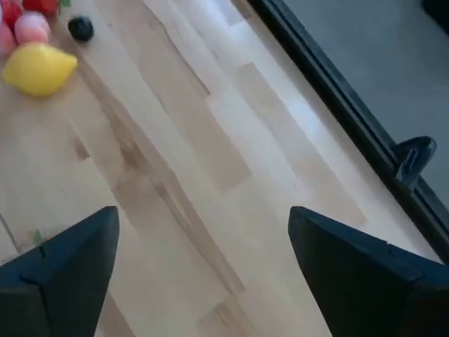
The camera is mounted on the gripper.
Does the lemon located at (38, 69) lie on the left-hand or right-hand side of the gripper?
left

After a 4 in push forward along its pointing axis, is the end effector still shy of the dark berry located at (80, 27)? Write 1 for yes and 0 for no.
1

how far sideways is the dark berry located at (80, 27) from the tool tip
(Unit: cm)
left 11.3 cm

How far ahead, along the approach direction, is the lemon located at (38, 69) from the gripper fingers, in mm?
approximately 174 mm

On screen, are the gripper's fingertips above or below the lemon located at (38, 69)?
below

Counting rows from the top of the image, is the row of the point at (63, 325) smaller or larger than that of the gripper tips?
larger

